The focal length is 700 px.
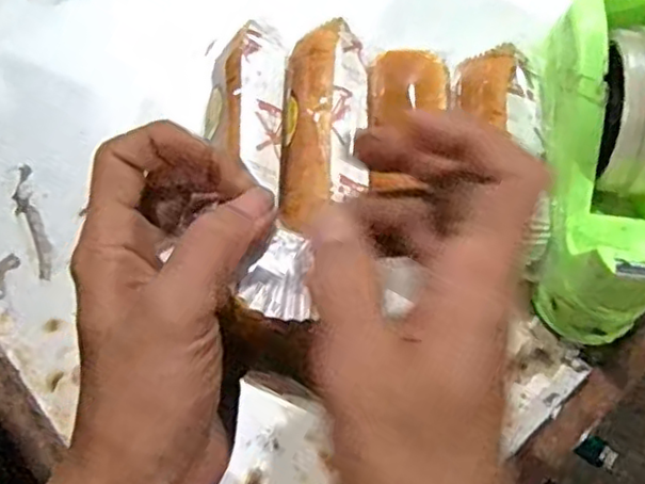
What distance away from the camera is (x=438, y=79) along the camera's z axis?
16.99 inches

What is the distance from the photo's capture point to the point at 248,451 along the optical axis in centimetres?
44.4

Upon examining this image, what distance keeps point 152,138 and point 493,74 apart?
0.809 feet

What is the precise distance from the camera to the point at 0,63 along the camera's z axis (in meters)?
0.507

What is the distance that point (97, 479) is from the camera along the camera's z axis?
23.1 cm

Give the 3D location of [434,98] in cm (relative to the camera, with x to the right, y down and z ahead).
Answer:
(7.1, -9.3, 43.3)

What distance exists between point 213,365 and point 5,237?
0.298 metres

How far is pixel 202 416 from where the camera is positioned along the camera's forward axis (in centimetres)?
24.2

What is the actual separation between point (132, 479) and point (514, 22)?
41.4cm

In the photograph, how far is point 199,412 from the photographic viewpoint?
24.0cm

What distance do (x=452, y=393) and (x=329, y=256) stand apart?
56 mm

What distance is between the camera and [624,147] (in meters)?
0.365

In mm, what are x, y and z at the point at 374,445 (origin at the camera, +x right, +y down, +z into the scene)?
(15, 57, 214)

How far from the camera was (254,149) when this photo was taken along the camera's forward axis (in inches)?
15.89

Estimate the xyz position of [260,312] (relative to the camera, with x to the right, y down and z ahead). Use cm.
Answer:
(-2.1, 2.3, 25.0)

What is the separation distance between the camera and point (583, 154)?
38.7 centimetres
